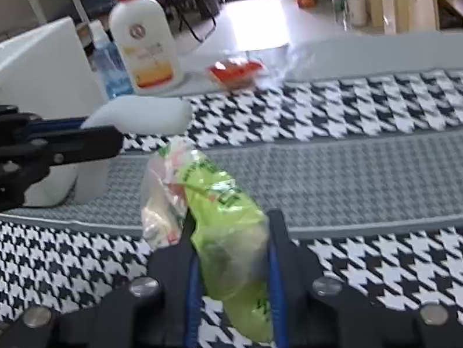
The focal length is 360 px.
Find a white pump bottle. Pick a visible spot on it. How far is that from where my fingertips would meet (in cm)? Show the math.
Where the fingertips would meet: at (237, 225), depth: about 12.9 cm
White pump bottle: at (146, 46), depth: about 48.4 cm
Forward = object depth - fingertip depth = 48.4 - 12.9 = 35.5 cm
Right of the fingertips: about -12.5 cm
Down from the fingertips: about -15.1 cm
Total distance = sqrt(forward^2 + right^2 + down^2) = sqrt(35.5^2 + (-12.5)^2 + (-15.1)^2) = 40.6 cm
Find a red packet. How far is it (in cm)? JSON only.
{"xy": [236, 71], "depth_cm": 47.3}
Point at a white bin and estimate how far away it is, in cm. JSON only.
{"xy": [24, 87], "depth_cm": 31.1}
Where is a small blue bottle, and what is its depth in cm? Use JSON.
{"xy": [108, 68], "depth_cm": 53.1}
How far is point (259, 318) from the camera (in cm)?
10.6
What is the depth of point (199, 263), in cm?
9.9
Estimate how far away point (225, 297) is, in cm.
10.8
